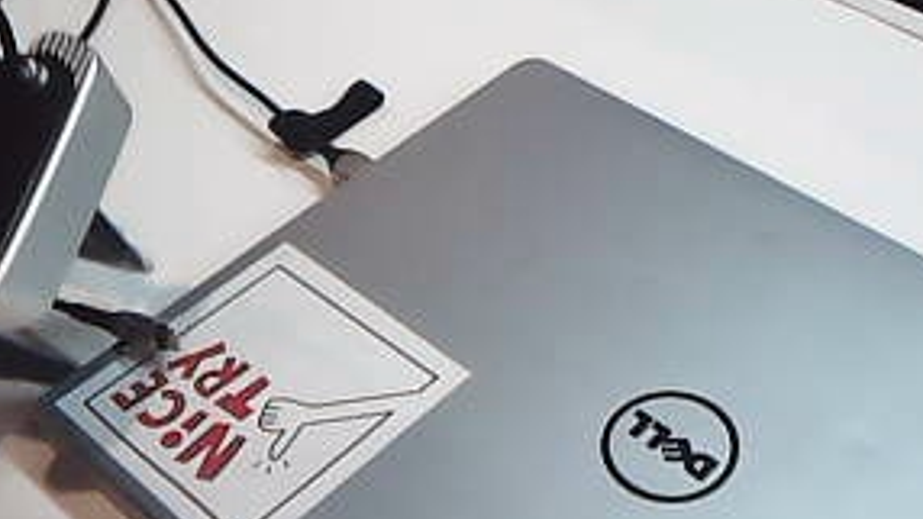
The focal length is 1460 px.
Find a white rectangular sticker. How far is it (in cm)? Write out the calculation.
Position in the image: (285, 381)
Edges: (147, 486), (367, 301)
Apparent span = √((367 − 147)² + (486 − 301)²) = 287 px
Real span ≈ 8.8 cm
Depth = focal length × real span ÷ apparent span = 1460 × 8.8 ÷ 287 = 44.8 cm
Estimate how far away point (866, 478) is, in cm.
41.9
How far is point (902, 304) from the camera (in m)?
0.468
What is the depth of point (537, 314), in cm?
47.0
